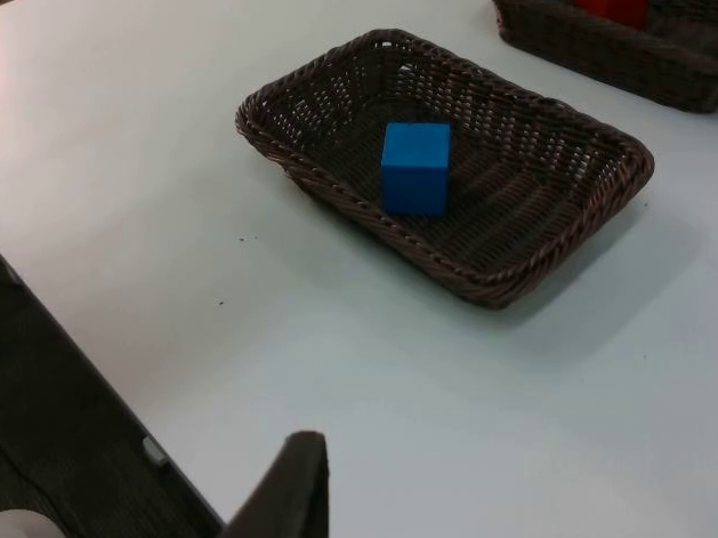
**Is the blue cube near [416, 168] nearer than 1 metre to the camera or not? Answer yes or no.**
yes

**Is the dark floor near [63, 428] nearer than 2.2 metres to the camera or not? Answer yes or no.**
yes

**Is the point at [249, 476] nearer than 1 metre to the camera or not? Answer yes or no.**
yes

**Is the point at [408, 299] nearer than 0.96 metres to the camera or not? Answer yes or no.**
yes

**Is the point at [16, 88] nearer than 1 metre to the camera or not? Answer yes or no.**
yes

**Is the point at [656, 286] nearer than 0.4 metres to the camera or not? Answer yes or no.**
no

